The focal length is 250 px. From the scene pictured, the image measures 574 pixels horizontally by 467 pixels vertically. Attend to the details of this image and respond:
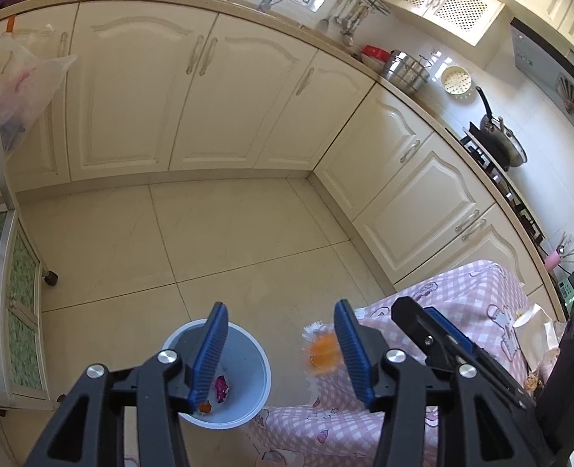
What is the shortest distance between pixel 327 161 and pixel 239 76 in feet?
2.567

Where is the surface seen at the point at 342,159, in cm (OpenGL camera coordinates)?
(30.8, 40.8, -134.3)

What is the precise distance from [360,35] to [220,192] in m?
1.469

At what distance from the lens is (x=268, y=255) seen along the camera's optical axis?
106.3 cm

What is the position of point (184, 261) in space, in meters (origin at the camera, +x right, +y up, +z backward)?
(-0.367, -0.100, -0.863)

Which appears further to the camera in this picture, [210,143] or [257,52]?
[210,143]

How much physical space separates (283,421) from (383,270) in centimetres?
99.7

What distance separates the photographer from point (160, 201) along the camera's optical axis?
962 mm

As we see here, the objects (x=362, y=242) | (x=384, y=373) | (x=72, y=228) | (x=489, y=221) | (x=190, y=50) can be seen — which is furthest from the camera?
(x=362, y=242)

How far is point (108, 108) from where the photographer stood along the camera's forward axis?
23.73 inches

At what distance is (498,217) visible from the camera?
0.764 metres

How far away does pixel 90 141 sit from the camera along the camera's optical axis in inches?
25.52

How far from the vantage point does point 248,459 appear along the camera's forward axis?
1.741ft

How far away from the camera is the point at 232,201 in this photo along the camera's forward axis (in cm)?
115.6

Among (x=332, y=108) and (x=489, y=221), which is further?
(x=332, y=108)

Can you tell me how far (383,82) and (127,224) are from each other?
132.1cm

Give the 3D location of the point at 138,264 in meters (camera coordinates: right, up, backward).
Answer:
(-0.509, -0.104, -0.762)

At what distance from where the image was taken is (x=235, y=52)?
0.678 metres

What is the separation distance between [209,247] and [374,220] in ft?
2.675

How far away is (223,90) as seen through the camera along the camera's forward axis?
2.605 feet

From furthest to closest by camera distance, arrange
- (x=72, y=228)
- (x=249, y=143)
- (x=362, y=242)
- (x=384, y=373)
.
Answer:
(x=362, y=242) → (x=249, y=143) → (x=72, y=228) → (x=384, y=373)

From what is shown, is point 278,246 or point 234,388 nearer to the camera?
point 234,388

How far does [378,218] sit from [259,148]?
67.7 cm
